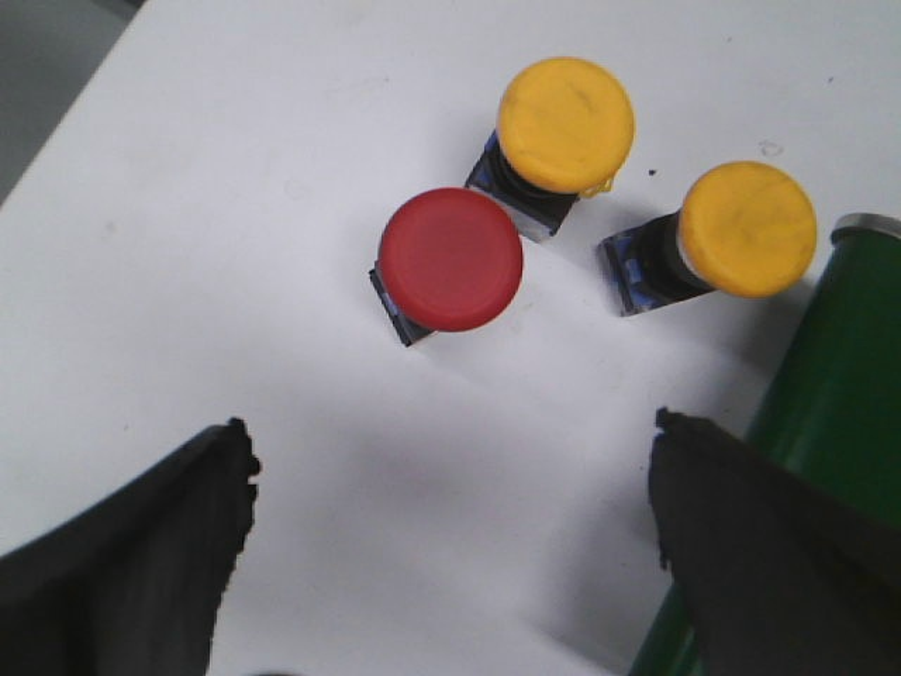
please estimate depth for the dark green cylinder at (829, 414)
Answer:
Roughly 18.9 cm from the viewpoint.
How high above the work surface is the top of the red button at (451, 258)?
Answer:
It reaches 7.4 cm.
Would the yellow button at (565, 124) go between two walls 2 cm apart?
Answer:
No.
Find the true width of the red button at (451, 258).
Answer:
Best guess: 3.7 cm.
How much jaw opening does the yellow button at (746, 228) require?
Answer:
3.7 cm
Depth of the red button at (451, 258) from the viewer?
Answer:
Roughly 17.9 cm from the viewpoint.
